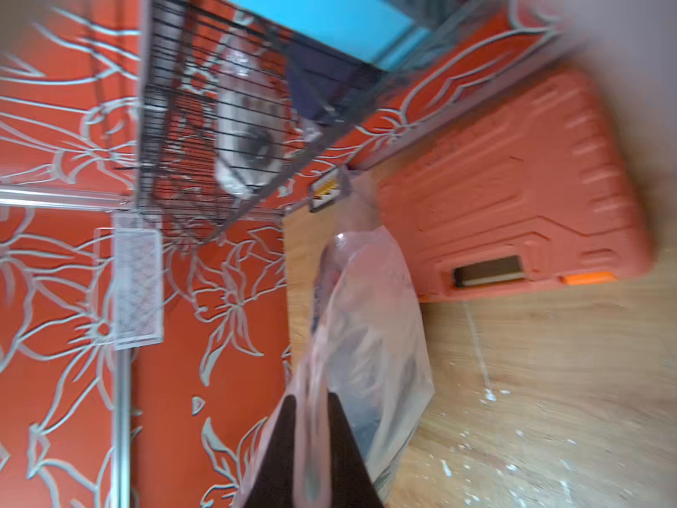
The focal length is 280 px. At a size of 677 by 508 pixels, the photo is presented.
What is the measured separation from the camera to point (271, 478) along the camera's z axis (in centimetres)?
6.2

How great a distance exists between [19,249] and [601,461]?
3.255 ft

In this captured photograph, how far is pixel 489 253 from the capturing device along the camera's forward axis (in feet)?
1.129

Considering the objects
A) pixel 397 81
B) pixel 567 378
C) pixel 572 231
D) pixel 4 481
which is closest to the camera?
pixel 397 81

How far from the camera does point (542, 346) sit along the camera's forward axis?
0.356 meters

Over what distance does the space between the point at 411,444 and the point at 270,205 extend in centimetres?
64.8

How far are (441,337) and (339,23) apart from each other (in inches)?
16.82

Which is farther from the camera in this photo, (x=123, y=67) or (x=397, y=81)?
(x=123, y=67)

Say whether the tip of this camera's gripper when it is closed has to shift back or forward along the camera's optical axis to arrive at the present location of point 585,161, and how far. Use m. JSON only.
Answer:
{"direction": "forward", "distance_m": 0.184}

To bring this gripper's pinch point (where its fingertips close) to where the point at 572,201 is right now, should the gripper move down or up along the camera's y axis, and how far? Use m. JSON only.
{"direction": "up", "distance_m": 0.095}

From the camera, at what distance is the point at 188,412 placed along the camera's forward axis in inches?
27.21

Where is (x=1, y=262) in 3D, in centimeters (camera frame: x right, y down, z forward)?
(-69.9, 1.7, 52.4)

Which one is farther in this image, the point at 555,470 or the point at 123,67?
the point at 555,470

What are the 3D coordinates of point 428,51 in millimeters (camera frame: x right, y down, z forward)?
(45, -95, 146)

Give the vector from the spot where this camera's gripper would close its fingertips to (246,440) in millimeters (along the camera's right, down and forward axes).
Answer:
(-247, 427, 669)

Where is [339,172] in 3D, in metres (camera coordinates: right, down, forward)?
(-0.002, -0.166, 0.623)

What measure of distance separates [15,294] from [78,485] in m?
0.395

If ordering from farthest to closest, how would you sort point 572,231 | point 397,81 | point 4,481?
point 4,481, point 572,231, point 397,81

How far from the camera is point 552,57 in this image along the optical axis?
13.72 inches

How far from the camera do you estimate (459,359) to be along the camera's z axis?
1.431 feet

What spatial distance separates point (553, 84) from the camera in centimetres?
29.5

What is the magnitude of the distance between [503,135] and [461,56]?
120 mm

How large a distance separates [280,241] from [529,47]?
719mm

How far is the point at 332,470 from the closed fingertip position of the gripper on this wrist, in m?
0.029

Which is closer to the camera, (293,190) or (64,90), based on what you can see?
(64,90)

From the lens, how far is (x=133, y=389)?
63.1 centimetres

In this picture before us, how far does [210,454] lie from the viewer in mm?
707
